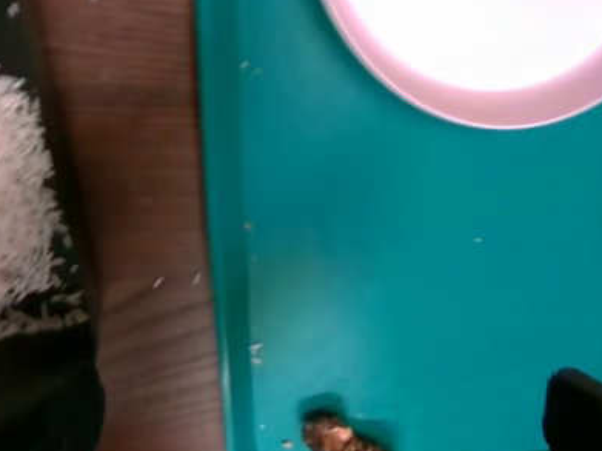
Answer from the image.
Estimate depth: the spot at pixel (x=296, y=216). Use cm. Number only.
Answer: 24.3
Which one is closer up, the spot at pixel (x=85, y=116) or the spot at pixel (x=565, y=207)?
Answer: spot at pixel (x=85, y=116)
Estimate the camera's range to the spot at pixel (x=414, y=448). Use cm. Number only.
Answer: 29.7
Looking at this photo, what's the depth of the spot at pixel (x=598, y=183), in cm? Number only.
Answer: 25.9
